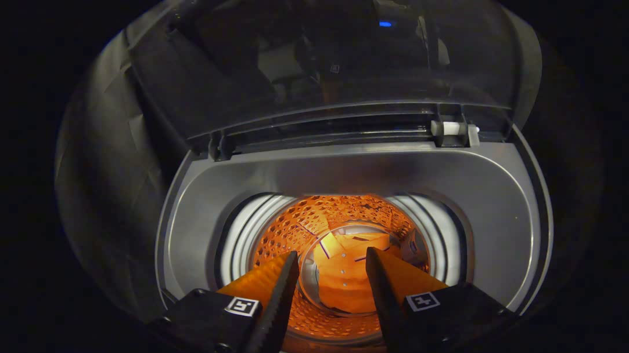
The camera is separated from the point at (208, 237) by 18.9 cm.
Along the camera's viewing axis, the point at (354, 69) is 11.5 cm out.
Out of the point at (454, 140) and the point at (390, 119), the one further from the camera is the point at (390, 119).
The point at (334, 91) is at a depth of 13.6 cm.
From the point at (454, 140) to the point at (334, 91) it is 10.8 cm.
